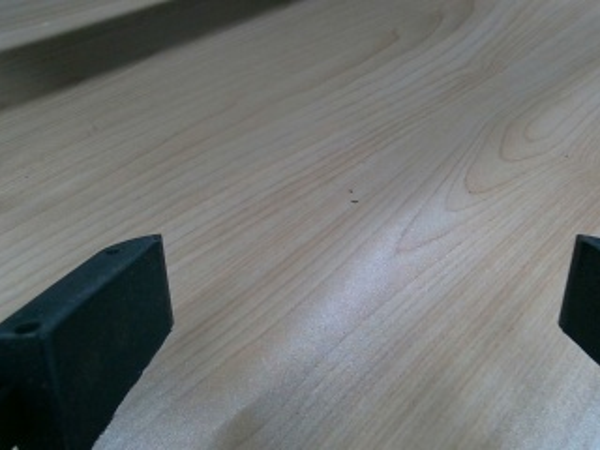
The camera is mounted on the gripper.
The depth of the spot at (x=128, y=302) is 0.08 meters.
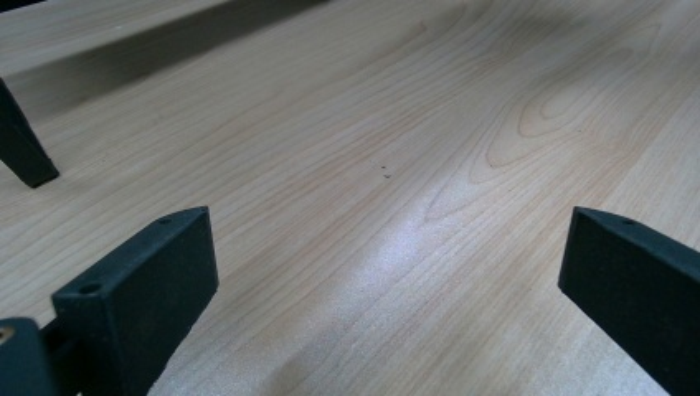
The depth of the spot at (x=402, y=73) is 0.25 meters.
